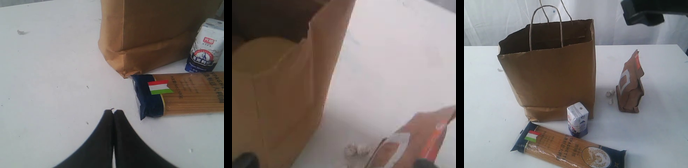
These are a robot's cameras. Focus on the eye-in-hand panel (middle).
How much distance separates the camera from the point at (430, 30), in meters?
0.641
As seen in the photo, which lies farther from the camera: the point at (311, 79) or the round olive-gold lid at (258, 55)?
round olive-gold lid at (258, 55)
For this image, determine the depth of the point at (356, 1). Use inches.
26.2
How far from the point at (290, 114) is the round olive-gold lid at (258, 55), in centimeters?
9.0
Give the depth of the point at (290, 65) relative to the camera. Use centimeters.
25.3
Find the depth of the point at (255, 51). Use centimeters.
37.5
